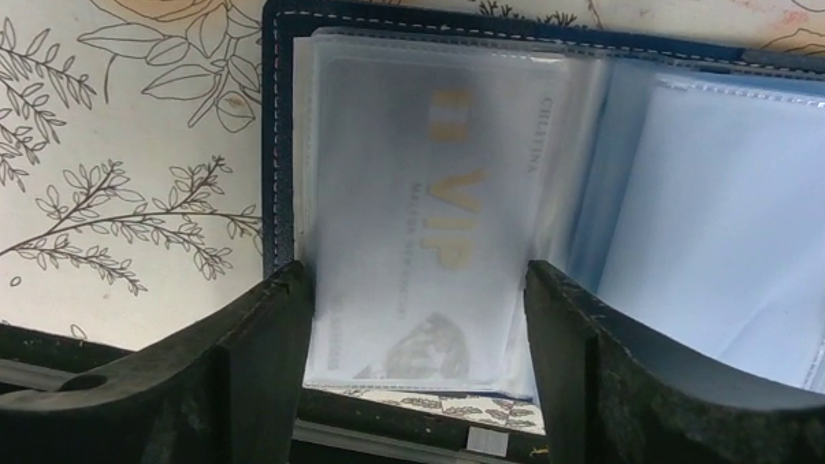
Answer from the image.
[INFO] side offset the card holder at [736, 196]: right: 3in
